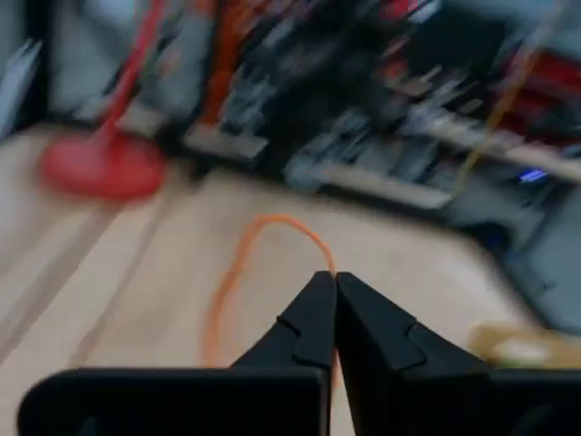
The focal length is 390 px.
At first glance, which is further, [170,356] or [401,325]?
[170,356]

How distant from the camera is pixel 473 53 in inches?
132.73

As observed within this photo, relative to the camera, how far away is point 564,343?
334 mm

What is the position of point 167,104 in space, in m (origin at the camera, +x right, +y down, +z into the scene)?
(-0.189, -0.174, 0.606)

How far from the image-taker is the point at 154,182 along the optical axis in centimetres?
48.9

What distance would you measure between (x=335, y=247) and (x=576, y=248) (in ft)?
12.241

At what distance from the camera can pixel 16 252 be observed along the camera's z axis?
1.130 feet

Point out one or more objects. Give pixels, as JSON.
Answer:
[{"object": "orange rubber band", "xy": [249, 262]}]

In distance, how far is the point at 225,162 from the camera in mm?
620

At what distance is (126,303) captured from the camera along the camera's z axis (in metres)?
0.330

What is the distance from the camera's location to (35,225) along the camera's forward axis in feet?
1.255

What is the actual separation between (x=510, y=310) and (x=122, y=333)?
0.461 meters

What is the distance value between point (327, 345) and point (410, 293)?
436 millimetres

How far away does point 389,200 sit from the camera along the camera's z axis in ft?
2.186

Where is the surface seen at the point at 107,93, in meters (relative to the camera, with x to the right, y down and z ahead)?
(-0.272, -0.184, 0.583)

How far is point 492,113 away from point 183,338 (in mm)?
3314

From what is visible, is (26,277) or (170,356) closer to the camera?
(170,356)

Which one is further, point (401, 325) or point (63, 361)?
point (63, 361)
